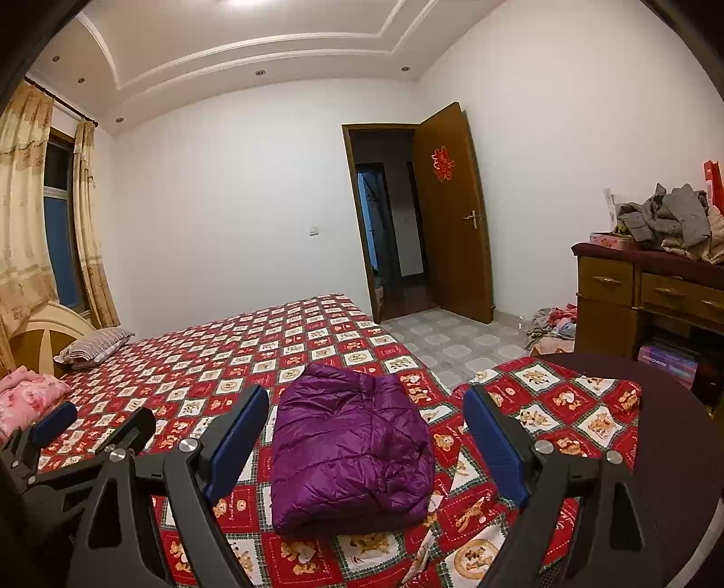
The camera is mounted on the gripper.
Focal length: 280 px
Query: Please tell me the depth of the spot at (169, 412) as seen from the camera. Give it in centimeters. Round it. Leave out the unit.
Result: 58
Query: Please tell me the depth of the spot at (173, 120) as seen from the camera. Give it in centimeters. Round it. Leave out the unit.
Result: 169
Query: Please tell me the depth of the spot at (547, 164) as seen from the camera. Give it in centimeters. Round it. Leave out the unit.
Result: 134
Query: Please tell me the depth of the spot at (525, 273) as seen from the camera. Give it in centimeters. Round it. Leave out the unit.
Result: 185
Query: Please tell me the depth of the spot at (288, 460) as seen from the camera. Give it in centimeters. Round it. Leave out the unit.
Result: 33
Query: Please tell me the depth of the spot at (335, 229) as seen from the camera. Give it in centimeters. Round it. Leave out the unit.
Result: 245
